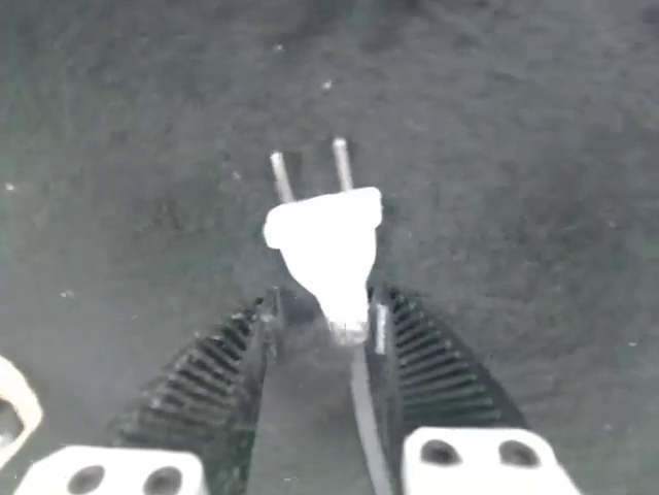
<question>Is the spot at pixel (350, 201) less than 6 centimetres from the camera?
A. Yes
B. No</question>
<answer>B</answer>
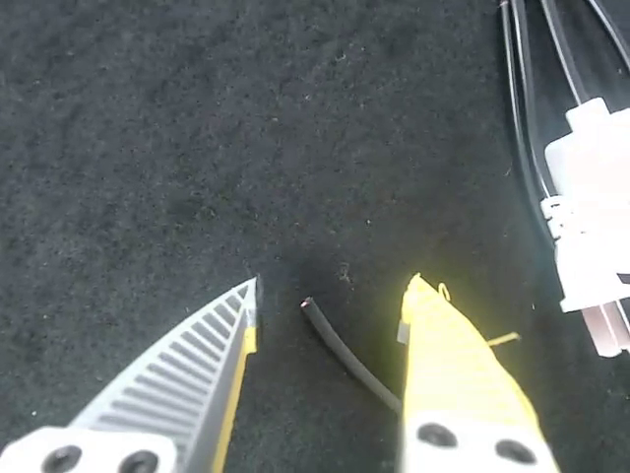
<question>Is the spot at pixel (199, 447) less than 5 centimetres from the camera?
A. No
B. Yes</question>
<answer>A</answer>
